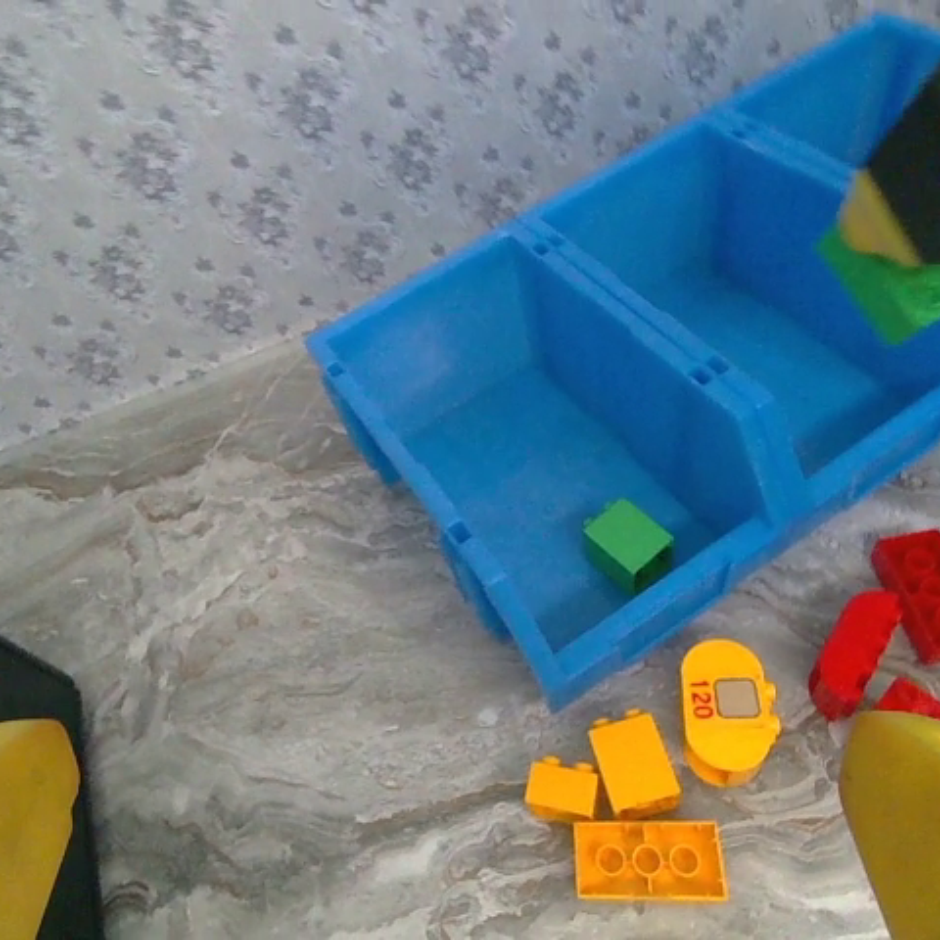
Operator: Compute the real length of the orange brick at (649, 858).
Robot: 6.6 cm.
Operator: what depth is the green brick at (627, 543) at
Robot: 41.8 cm.
